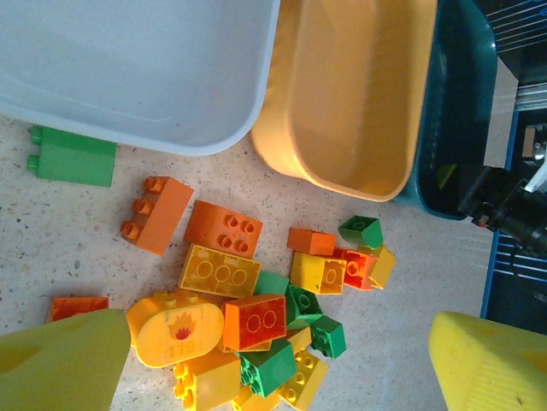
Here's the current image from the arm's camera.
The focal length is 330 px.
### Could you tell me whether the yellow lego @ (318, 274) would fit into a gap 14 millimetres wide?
No

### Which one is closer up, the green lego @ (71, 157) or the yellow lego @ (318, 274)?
The green lego

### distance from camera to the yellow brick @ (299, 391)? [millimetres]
303 millimetres

